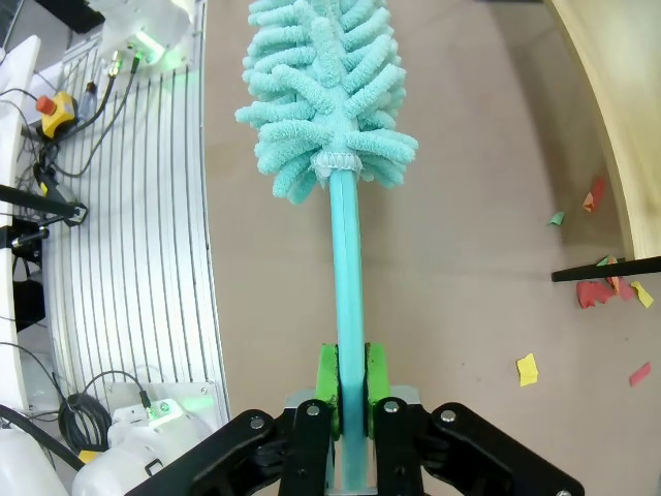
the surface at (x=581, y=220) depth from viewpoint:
0.37 metres
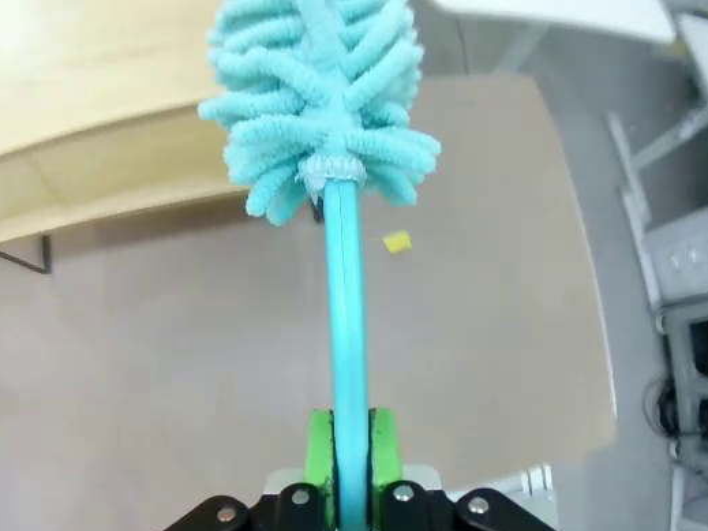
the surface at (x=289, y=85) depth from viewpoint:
0.12 metres
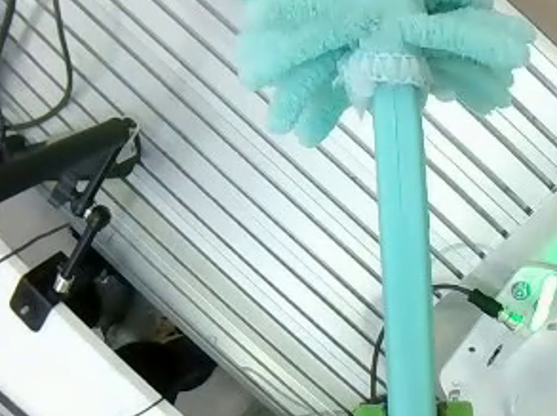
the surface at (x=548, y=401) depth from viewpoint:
0.41 metres
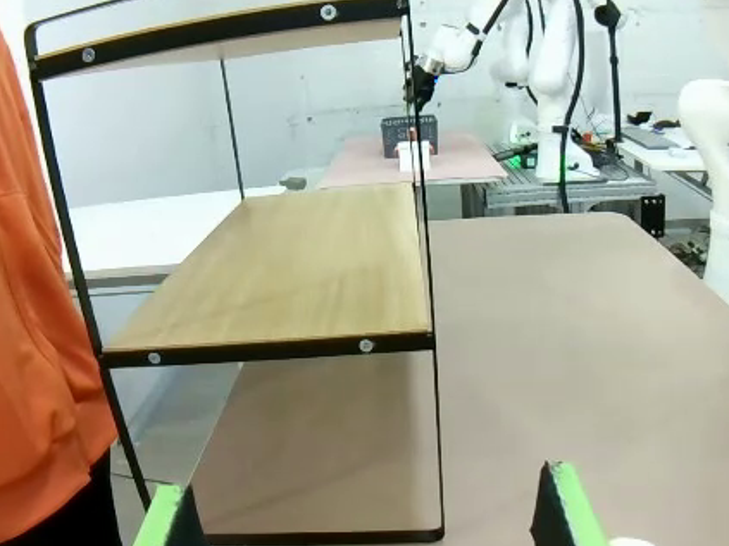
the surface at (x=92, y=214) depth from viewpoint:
1.54 metres
